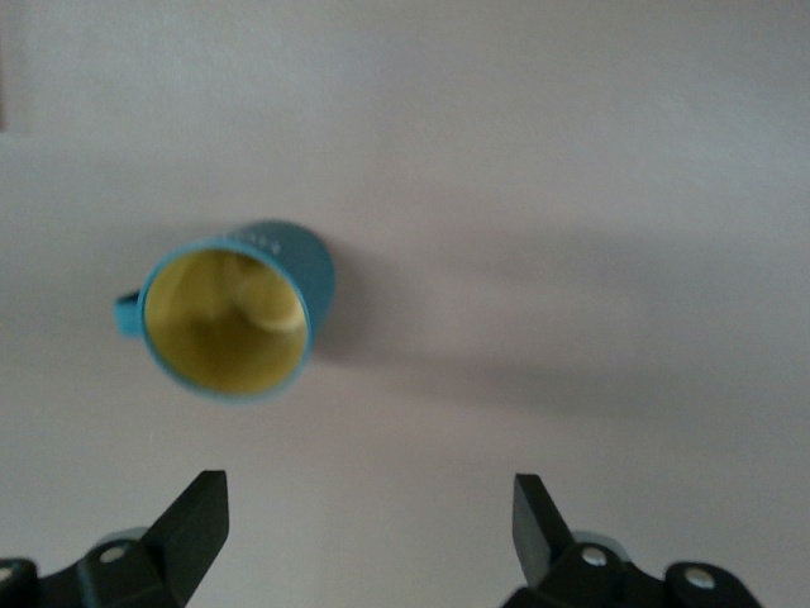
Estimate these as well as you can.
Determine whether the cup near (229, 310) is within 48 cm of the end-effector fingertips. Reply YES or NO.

YES

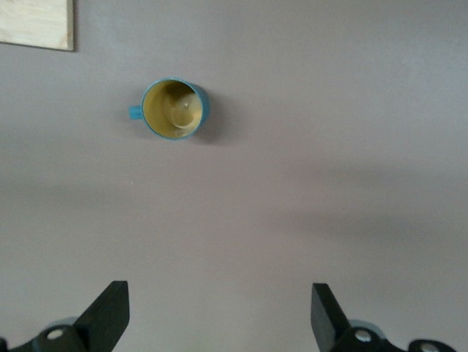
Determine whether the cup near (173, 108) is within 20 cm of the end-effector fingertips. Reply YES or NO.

NO

